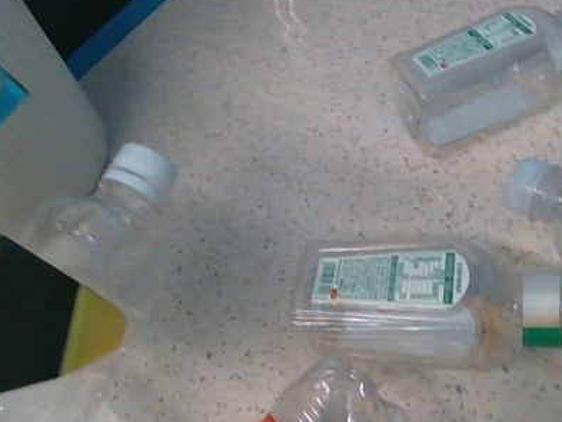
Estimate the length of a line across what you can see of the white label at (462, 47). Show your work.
Physical size ≈ 7.7 cm
Opposite edges: (418, 66), (529, 19)
Apparent size = √((529 − 418)² + (66 − 19)²) = 121 px
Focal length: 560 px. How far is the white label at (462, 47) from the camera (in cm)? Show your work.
Depth = focal length × physical size ÷ apparent size = 560 × 7.7 ÷ 121 = 35.6 cm
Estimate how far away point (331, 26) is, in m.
0.514
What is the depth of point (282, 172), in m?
0.427
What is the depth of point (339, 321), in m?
0.278
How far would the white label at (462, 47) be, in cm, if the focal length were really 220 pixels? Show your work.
Depth = focal length × physical size ÷ apparent size = 220 × 7.7 ÷ 121 = 14.0 cm
